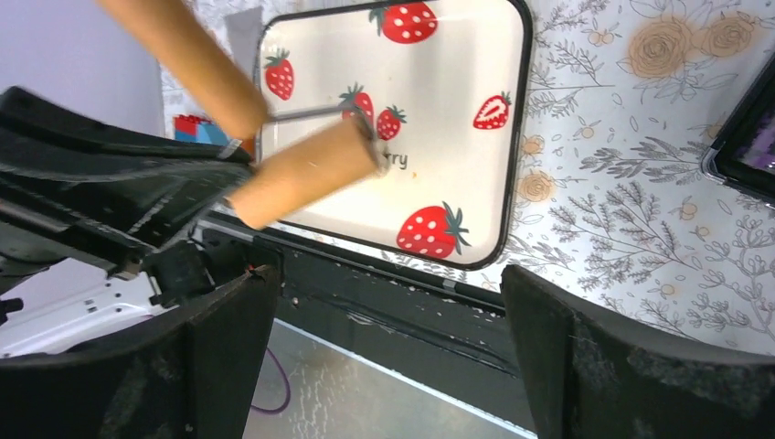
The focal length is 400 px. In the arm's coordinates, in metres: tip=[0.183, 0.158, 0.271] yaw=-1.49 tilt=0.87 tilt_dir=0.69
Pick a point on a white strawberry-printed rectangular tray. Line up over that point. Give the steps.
White strawberry-printed rectangular tray: at (418, 59)
Where the gripper would land: (551, 196)
Error right in the picture ≈ -0.140 m
Error up in the picture ≈ 0.135 m
Picture right, in the arm's axes = (cos(yaw), sin(yaw)) = (cos(-1.49), sin(-1.49)) = (0.081, -0.997)
Picture up, in the arm's axes = (-sin(yaw), cos(yaw)) = (0.997, 0.081)
Move = error right × picture right + error up × picture up = -0.140 × (0.081, -0.997) + 0.135 × (0.997, 0.081) = (0.123, 0.151) m
Goal = tip + move = (0.183, 0.158) + (0.123, 0.151) = (0.306, 0.309) m
Length of the move = √(0.123² + 0.151²) = 0.195 m
Already lined up (within 0.02 m)? 0.195 ≥ 0.02, so no
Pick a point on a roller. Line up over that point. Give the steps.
Roller: at (332, 159)
Where the gripper would land: (551, 196)
Error right in the picture ≈ -0.079 m
Error up in the picture ≈ 0.040 m
Picture right, in the arm's axes = (cos(yaw), sin(yaw)) = (cos(-1.49), sin(-1.49)) = (0.081, -0.997)
Picture up, in the arm's axes = (-sin(yaw), cos(yaw)) = (0.997, 0.081)
Move = error right × picture right + error up × picture up = -0.079 × (0.081, -0.997) + 0.040 × (0.997, 0.081) = (0.033, 0.082) m
Goal = tip + move = (0.183, 0.158) + (0.033, 0.082) = (0.216, 0.240) m
Length of the move = √(0.033² + 0.082²) = 0.088 m
Already lined up (within 0.02 m)? 0.088 ≥ 0.02, so no
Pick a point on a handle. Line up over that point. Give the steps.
Handle: at (160, 22)
Where the gripper would land: (551, 196)
Error right in the picture ≈ -0.094 m
Error up in the picture ≈ 0.098 m
Picture right, in the arm's axes = (cos(yaw), sin(yaw)) = (cos(-1.49), sin(-1.49)) = (0.081, -0.997)
Picture up, in the arm's axes = (-sin(yaw), cos(yaw)) = (0.997, 0.081)
Move = error right × picture right + error up × picture up = -0.094 × (0.081, -0.997) + 0.098 × (0.997, 0.081) = (0.090, 0.102) m
Goal = tip + move = (0.183, 0.158) + (0.090, 0.102) = (0.273, 0.260) m
Length of the move = √(0.090² + 0.102²) = 0.136 m
Already lined up (within 0.02 m)? 0.136 ≥ 0.02, so no
